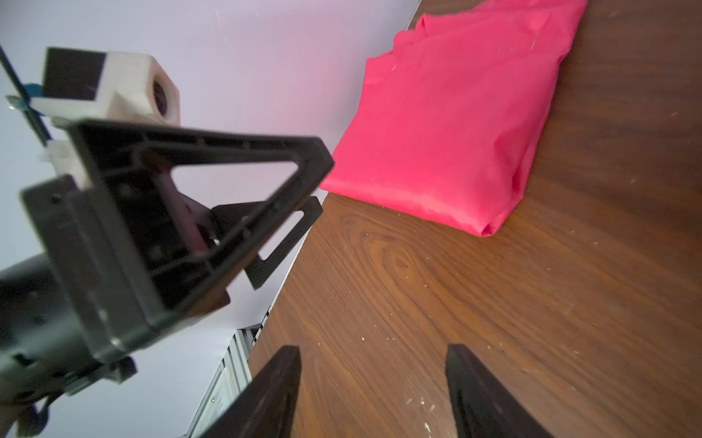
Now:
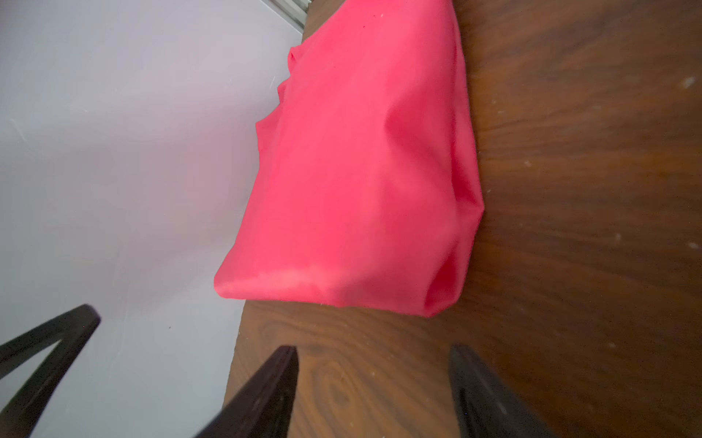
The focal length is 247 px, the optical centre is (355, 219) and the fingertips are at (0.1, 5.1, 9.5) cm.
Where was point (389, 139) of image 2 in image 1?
[491, 152]
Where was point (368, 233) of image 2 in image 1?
[464, 192]
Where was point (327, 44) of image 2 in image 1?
[460, 43]
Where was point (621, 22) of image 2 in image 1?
[628, 137]
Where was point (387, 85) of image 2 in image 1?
[502, 116]
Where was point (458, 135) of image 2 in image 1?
[526, 156]
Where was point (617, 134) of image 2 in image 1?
[596, 189]
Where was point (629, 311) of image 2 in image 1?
[561, 259]
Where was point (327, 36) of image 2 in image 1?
[461, 35]
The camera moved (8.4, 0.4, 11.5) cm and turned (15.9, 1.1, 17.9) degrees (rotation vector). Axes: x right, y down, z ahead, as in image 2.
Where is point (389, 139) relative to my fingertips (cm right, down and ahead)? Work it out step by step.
Same point in image 1: (491, 152)
Lens distortion: small
Without the rotation = (491, 152) rotated by (-15.9, -1.1, -17.9) degrees = (463, 186)
Disparity in x = 463 - 389 = 74 px
Pixels from centre = 463 - 355 = 108 px
Depth = (focal length · move right - pixels from centre · move ahead) / disparity = (247 · 8.4 - 108 · 11.5) / 74 = (2074.8 - 1242) / 74 = 832.8 / 74 = 11.3 cm
Right of the camera ≈ 1.6 cm
Down from the camera ≈ -3.4 cm
From the fingertips = (right, down, depth) - fingertips = (1.6, -3.4, 11.3) - (0.1, 5.1, 9.5) = (1.5, -8.5, 1.8) cm
Would the fingertips close on that exact spot? no
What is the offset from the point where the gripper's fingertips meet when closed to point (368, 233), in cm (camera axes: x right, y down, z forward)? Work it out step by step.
Same point in image 1: (464, 192)
Lens distortion: small
Without the rotation = (464, 192) rotated by (-15.9, -1.1, -17.9) degrees = (455, 229)
Disparity in x = 455 - 368 = 87 px
Pixels from centre = 455 - 355 = 100 px
Depth = (focal length · move right - pixels from centre · move ahead) / disparity = (247 · 8.4 - 100 · 11.5) / 87 = (2074.8 - 1150) / 87 = 924.8 / 87 = 10.6 cm
Right of the camera = (x - centre x) · depth / focal length = (368 - 355) · 10.6 / 247 = 0.6 cm
Down from the camera = (y - centre y) · depth / focal length = (233 - 219) · 10.6 / 247 = 0.6 cm
From the fingertips = (right, down, depth) - fingertips = (0.6, 0.6, 10.6) - (0.1, 5.1, 9.5) = (0.5, -4.5, 1.1) cm
Would the fingertips close on that exact spot? no
